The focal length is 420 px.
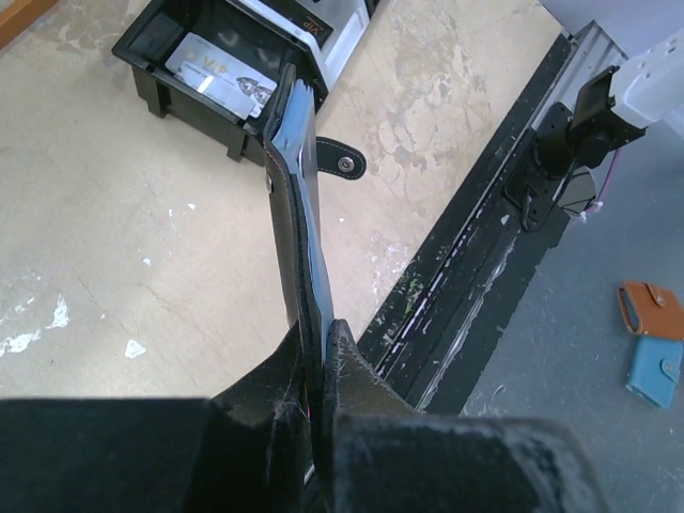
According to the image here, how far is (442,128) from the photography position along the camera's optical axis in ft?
1.835

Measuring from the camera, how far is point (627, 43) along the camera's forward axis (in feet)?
2.279

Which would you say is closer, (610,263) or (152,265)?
(152,265)

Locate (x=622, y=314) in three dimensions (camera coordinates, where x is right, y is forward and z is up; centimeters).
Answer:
(39.8, 59.5, -7.9)

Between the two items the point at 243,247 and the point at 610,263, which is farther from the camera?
the point at 610,263

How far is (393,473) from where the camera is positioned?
30mm

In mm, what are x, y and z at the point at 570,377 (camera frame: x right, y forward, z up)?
(295, 546, -156)

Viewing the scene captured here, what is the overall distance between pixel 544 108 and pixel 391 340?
434 mm

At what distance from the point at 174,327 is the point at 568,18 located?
0.793 meters

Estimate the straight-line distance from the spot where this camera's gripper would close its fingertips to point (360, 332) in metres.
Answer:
0.327

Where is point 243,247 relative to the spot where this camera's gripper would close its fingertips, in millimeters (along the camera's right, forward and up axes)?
(-103, 294, 38)

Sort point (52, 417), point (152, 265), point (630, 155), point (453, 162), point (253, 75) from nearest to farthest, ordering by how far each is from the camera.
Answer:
point (52, 417)
point (152, 265)
point (253, 75)
point (453, 162)
point (630, 155)

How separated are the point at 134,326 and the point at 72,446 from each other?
1.342 feet

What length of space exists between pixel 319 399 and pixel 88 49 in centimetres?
48.7

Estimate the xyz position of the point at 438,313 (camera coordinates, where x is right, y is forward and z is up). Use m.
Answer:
(0.110, 0.503, -0.065)

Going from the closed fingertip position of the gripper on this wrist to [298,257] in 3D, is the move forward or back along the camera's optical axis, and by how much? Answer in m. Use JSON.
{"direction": "back", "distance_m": 0.046}

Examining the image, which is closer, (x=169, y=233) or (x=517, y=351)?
(x=169, y=233)

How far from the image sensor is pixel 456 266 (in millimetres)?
524

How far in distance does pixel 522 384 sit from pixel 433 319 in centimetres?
14.6

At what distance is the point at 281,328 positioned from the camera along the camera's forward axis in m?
0.440

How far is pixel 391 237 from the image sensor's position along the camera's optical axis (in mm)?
504

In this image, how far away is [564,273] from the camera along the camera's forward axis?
57.6 cm

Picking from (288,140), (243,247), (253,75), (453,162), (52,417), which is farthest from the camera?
(453,162)

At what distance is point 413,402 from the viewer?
0.469 meters

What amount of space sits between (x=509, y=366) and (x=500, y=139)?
314mm

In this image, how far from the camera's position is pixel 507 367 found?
516mm

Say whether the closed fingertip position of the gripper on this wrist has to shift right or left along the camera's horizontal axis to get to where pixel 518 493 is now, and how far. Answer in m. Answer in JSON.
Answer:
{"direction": "right", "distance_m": 0.021}
